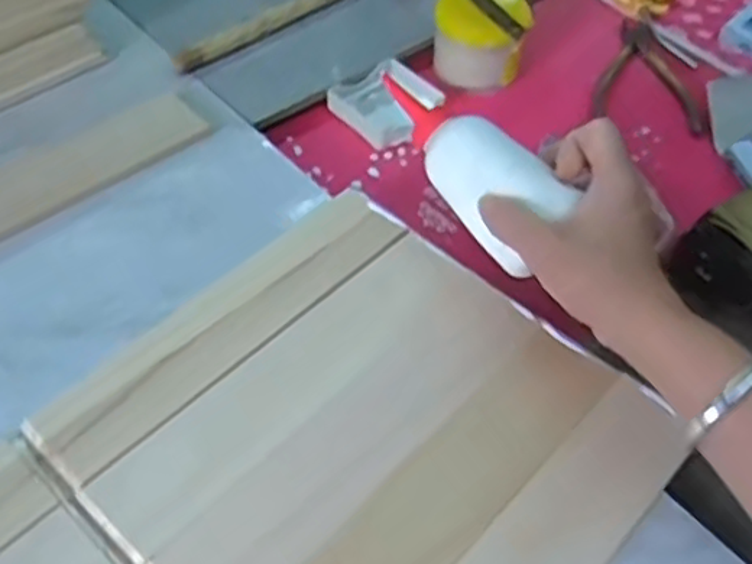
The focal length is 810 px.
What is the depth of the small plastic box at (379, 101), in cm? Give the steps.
Endpoints: (348, 83), (422, 146)
True size ≈ 8.1 cm
Size in pixels = √((422 - 348)² + (146 - 83)²) = 97 px
Depth = focal length × true size / size in pixels = 810 × 8.1 / 97 = 67.6 cm
